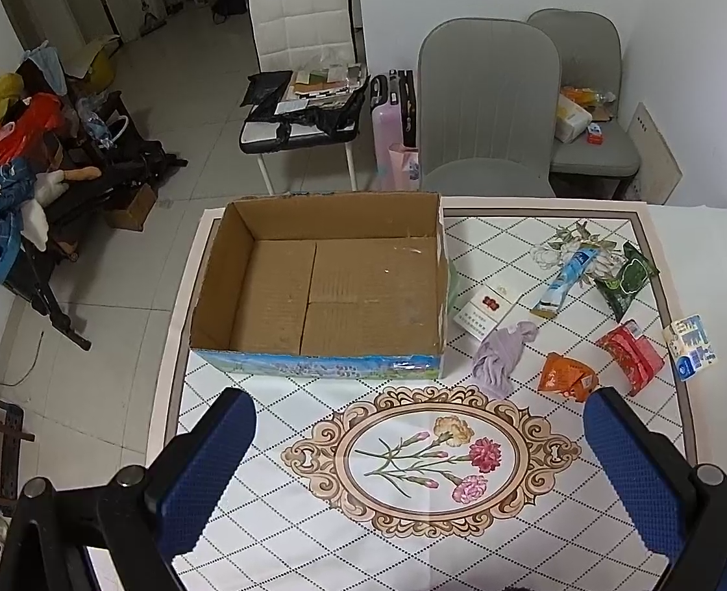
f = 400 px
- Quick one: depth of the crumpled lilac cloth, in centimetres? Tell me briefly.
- Looks like 52.6 cm.
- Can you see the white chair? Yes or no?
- Yes.
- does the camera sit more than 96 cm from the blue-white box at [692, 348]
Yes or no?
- No.
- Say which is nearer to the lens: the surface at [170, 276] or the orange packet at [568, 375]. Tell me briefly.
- It looks like the orange packet at [568, 375] is nearer.
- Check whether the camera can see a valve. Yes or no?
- No.
